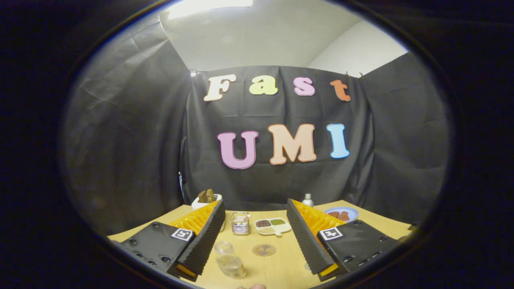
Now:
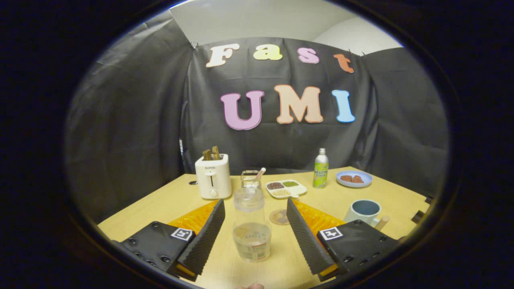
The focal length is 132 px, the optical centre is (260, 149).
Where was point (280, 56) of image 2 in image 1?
[275, 90]
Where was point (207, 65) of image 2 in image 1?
[205, 98]
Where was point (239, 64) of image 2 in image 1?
[235, 99]
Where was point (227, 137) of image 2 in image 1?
[224, 174]
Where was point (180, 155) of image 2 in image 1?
[179, 189]
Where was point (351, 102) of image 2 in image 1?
[346, 135]
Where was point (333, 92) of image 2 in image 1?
[328, 127]
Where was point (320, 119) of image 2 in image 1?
[313, 157]
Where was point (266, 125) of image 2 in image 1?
[260, 165]
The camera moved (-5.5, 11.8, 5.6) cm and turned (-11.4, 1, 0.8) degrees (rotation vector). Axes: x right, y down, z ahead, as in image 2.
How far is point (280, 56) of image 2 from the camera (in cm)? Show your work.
Match in image 1: (275, 90)
Lens distortion: too large to triangulate
Estimated depth: about 78.0 cm
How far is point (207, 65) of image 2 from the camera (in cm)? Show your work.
Match in image 1: (205, 98)
Lens distortion: too large to triangulate
Estimated depth: about 75.6 cm
